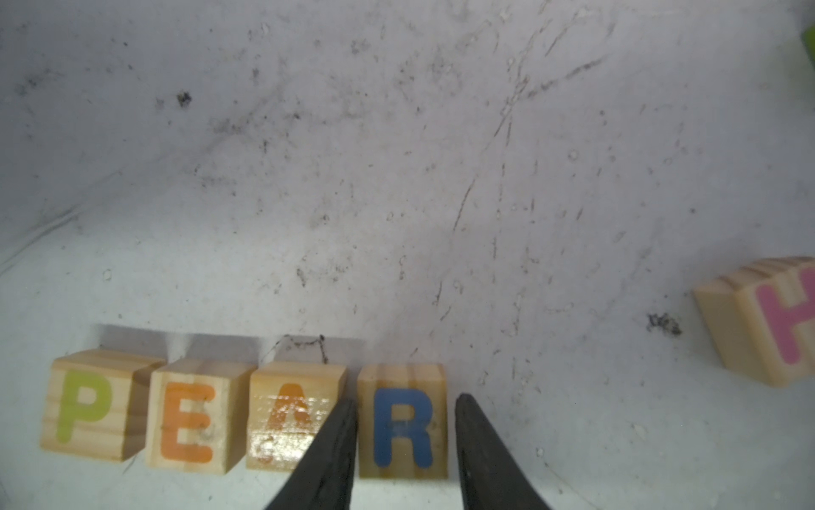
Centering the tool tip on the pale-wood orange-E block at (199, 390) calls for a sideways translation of 69 millimeters to the left.
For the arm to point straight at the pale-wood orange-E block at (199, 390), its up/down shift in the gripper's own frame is 5 millimeters up.
